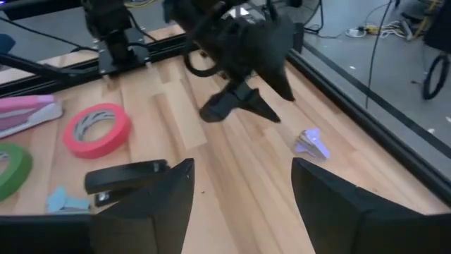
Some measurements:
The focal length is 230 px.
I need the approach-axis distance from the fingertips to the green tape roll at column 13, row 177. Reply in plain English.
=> Looks like 224 millimetres.
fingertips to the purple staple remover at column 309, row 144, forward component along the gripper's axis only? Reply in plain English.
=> Looks like 235 millimetres.
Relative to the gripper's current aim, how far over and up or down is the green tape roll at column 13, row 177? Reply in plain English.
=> Roughly 357 millimetres left and 151 millimetres down.
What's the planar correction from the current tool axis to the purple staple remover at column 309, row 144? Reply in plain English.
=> You'd move 124 millimetres right and 95 millimetres down.
